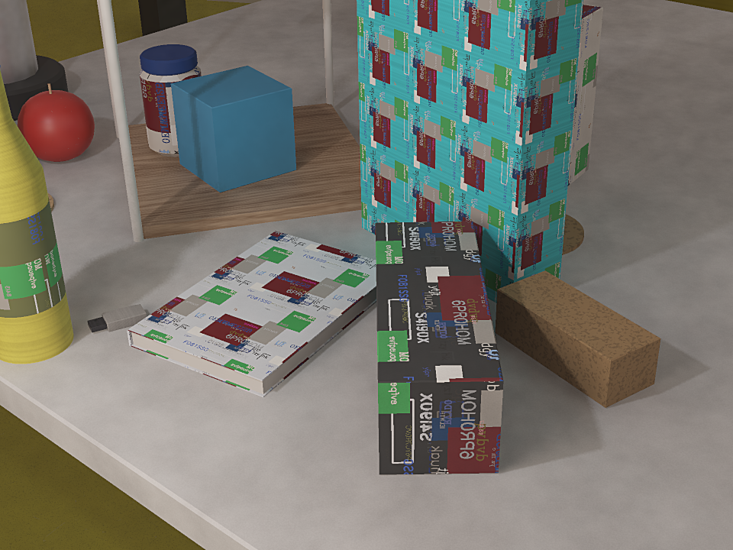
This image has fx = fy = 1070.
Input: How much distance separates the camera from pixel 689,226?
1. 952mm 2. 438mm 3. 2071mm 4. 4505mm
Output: 1
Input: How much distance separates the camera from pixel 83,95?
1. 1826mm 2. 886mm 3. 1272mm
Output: 3
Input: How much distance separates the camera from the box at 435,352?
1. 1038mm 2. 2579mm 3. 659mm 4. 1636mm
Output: 3
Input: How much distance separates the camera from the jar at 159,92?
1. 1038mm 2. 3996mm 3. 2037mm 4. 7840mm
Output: 1
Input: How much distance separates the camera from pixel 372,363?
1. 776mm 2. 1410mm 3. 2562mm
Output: 1
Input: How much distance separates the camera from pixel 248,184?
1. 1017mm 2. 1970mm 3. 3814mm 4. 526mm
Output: 1
